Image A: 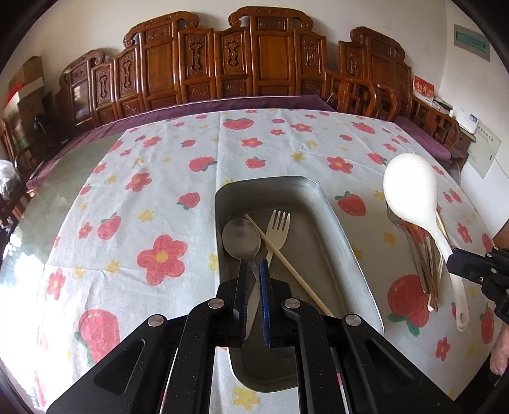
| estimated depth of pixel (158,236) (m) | 0.24 |
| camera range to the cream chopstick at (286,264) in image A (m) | 0.21 |
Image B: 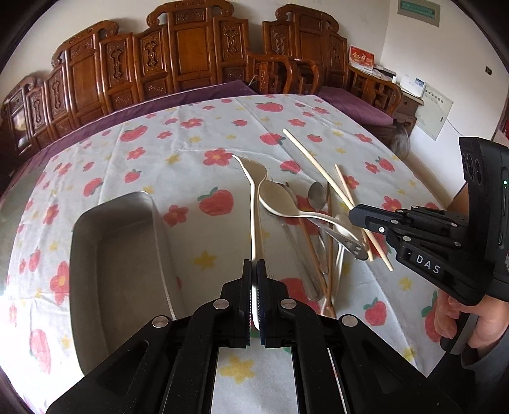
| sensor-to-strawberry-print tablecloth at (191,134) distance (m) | 0.39 |
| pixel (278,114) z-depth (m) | 0.47 |
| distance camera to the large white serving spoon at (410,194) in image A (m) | 0.11 |
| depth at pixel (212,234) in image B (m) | 0.24 |
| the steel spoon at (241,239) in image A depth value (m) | 0.21 |
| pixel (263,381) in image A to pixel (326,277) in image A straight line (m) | 0.13 |
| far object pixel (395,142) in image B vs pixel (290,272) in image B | pixel (395,142) in image B |
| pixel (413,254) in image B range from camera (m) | 0.10 |
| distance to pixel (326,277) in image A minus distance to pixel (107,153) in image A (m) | -0.21 |
